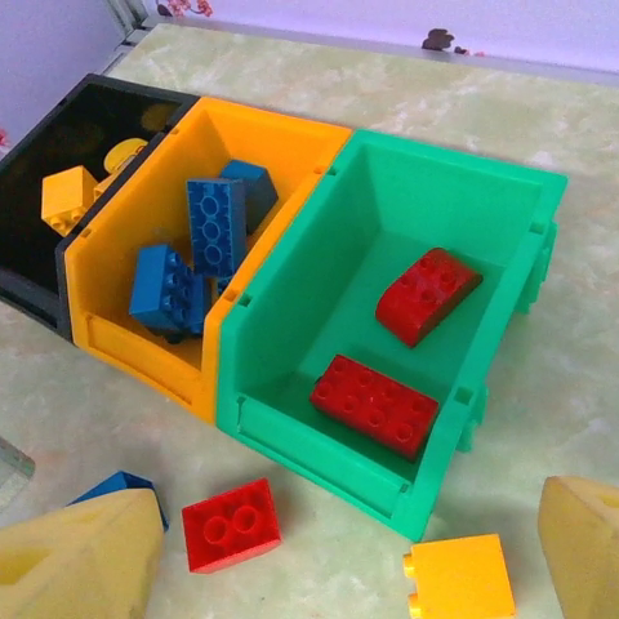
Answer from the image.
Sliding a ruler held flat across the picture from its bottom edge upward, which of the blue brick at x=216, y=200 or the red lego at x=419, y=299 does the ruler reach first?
The red lego
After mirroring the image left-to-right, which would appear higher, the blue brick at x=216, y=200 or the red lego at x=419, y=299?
The blue brick
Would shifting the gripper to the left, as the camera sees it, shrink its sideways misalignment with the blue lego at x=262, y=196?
Yes
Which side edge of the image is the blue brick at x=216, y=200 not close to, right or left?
Right
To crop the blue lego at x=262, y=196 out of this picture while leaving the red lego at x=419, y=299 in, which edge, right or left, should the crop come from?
Left
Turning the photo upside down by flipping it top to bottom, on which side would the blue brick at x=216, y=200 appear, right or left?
Left
